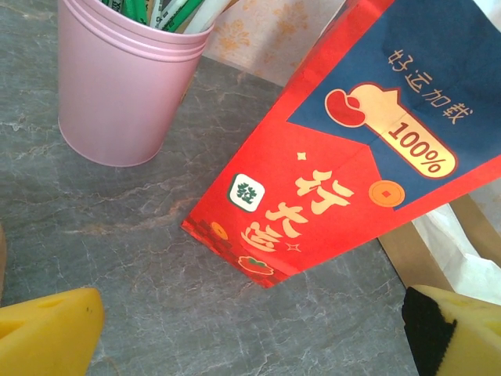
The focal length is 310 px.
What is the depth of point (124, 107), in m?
0.249
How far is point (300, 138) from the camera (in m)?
0.185
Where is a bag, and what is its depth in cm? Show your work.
Position in the image: (381, 131)
Opposite edges: (287, 84), (446, 202)
Apparent size = √((446 − 287)² + (202 − 84)²) = 198 px
Actual size ≈ 11.2 cm
Depth = focal length × actual size / apparent size = 310 × 11.2 / 198 = 17.5 cm
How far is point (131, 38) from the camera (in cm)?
20.1
